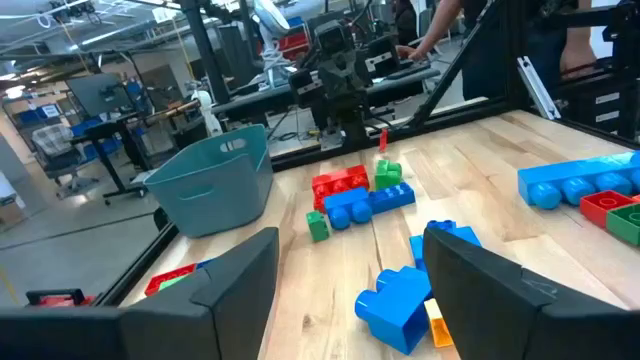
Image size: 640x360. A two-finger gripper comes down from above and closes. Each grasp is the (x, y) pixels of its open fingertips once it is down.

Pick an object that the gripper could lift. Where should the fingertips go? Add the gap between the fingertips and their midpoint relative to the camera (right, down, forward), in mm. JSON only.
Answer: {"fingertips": [[301, 237], [338, 225]], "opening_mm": 54, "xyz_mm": [-4, 68, 455]}

